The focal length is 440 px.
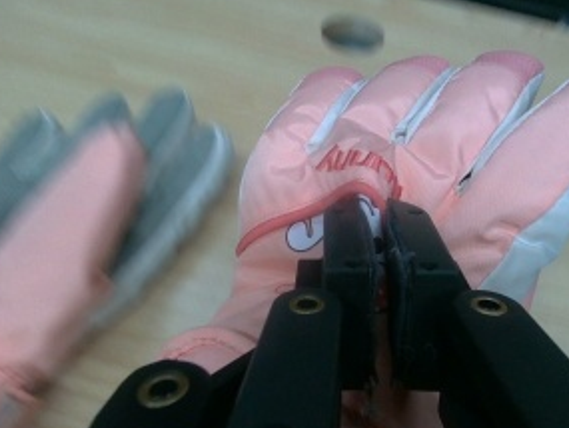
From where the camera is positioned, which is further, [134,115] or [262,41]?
[262,41]

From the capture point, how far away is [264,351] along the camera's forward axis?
62mm

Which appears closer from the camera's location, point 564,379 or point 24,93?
point 564,379

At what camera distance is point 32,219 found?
0.172 m

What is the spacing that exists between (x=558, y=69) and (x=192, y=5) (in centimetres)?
29.1

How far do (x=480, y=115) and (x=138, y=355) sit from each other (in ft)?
0.534

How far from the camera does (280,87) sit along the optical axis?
29.5cm

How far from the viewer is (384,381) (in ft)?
0.286

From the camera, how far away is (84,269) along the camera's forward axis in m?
0.167

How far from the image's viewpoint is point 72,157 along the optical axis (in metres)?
0.183

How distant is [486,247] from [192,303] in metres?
0.138

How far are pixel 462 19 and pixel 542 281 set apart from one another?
247 mm

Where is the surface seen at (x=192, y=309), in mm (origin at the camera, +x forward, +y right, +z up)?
(201, -41, -43)

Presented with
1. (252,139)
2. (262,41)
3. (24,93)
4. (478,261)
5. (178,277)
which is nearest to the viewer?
(478,261)

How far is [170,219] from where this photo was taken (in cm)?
19.9

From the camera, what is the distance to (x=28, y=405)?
0.165 meters

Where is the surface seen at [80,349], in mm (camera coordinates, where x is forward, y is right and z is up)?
(191, -85, -57)

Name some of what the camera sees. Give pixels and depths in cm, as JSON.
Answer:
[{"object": "glove", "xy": [466, 149], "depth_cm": 12.5}]
